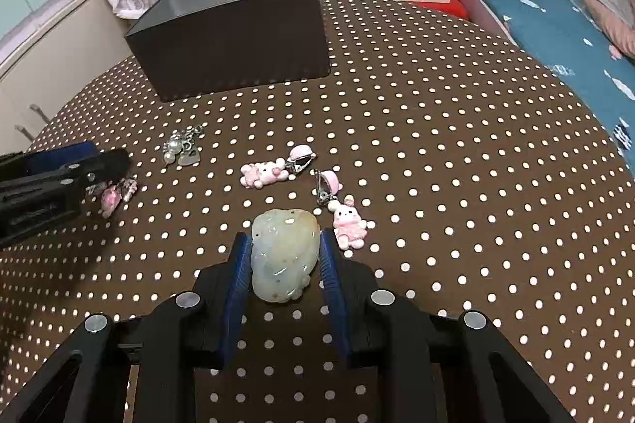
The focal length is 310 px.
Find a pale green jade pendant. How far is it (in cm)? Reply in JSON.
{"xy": [284, 254], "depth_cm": 12.0}
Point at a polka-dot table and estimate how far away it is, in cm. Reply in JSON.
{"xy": [461, 187], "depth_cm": 13.3}
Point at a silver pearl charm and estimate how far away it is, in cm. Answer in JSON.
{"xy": [183, 149], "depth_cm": 19.3}
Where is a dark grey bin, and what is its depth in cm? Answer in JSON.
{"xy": [233, 38], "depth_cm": 18.9}
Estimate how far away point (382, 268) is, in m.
0.120
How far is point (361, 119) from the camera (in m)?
0.176
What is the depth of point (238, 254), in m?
0.103
